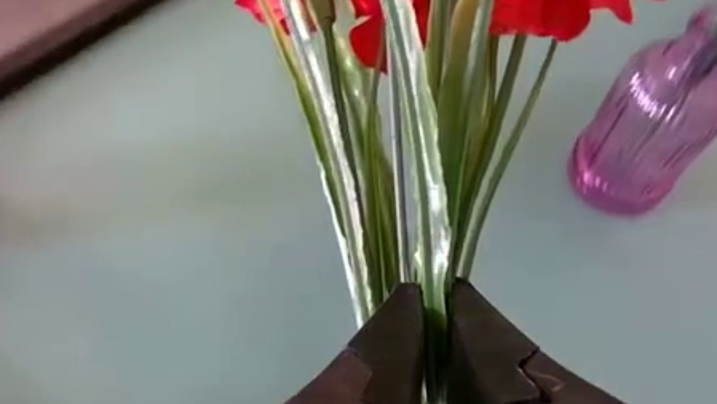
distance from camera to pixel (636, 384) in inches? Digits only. 10.9
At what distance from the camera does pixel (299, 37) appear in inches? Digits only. 4.5
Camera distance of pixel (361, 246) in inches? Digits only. 4.5
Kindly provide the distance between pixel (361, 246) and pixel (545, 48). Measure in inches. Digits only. 13.4
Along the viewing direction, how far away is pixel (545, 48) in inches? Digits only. 15.5
